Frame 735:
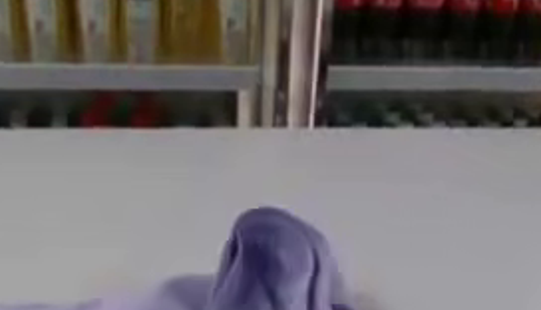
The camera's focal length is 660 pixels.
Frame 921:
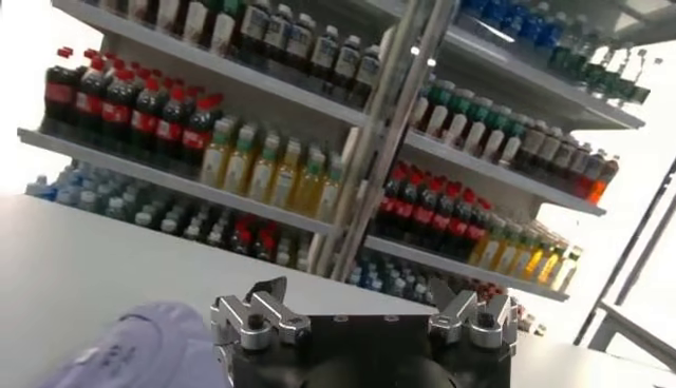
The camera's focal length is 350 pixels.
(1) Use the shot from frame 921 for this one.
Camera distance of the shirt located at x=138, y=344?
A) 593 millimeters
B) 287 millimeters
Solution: B) 287 millimeters
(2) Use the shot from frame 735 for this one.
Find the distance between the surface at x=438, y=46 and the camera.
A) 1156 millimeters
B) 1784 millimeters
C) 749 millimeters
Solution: A) 1156 millimeters
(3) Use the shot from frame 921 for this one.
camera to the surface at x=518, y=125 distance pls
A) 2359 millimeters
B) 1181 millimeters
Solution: B) 1181 millimeters
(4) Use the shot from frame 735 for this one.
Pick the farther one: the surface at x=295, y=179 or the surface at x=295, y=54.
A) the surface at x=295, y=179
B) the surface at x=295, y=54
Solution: B) the surface at x=295, y=54
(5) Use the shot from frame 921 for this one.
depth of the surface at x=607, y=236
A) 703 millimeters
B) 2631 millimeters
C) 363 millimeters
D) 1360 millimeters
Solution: D) 1360 millimeters
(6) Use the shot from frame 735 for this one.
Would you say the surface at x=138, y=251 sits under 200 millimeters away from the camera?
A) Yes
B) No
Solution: B) No
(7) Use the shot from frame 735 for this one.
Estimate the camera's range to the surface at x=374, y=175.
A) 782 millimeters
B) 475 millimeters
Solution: B) 475 millimeters
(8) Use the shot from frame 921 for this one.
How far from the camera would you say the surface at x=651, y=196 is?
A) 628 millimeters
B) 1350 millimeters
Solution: B) 1350 millimeters
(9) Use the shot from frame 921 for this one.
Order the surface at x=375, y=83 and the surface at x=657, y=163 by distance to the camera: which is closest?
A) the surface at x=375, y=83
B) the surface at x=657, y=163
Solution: A) the surface at x=375, y=83
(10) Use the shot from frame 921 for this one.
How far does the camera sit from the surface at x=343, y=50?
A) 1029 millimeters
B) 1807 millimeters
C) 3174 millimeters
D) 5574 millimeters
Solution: A) 1029 millimeters
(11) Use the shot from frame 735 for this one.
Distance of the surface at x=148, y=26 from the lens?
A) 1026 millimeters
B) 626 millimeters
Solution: A) 1026 millimeters
